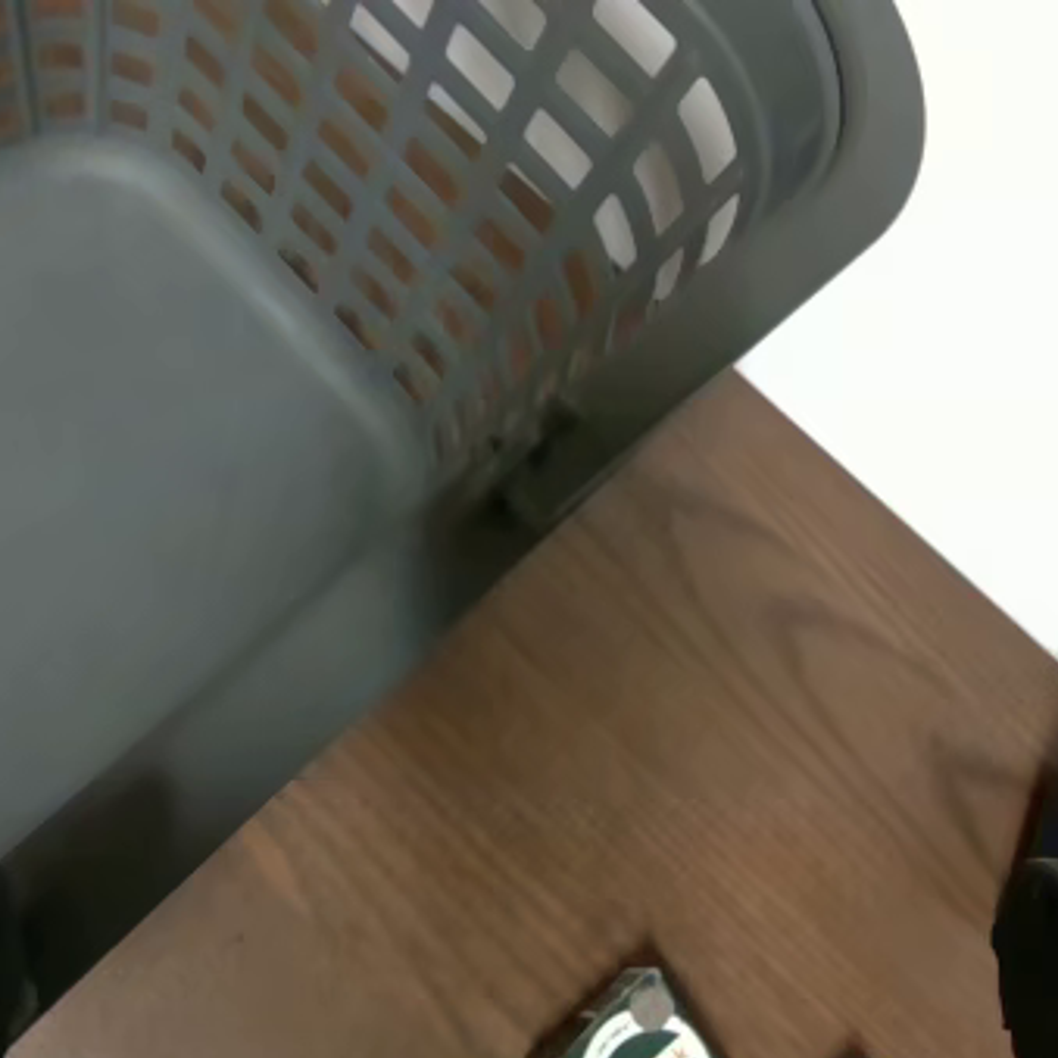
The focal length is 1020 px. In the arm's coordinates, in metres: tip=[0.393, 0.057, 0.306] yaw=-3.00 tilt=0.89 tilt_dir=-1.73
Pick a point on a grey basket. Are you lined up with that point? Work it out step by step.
Grey basket: pixel (26, 472)
Spot straight below the gripper: (189, 953)
Gap right in the picture ≈ -0.080 m
Gap up in the picture ≈ 0.162 m
Picture right, in the arm's axes = (cos(yaw), sin(yaw)) = (cos(-3.00), sin(-3.00)) = (-0.990, -0.141)
Picture up, in the arm's axes = (-sin(yaw), cos(yaw)) = (0.141, -0.990)
Move = gap right · picture right + gap up · picture up = -0.080 · (-0.990, -0.141) + 0.162 · (0.141, -0.990) = (0.102, -0.149) m
New position = tip + move = (0.393, 0.057) + (0.102, -0.149) = (0.495, -0.092) m
Distance to move = √(0.102² + (-0.149)²) = 0.181 m
Lined up (within 0.02 m)? 0.181 ≥ 0.02, so no
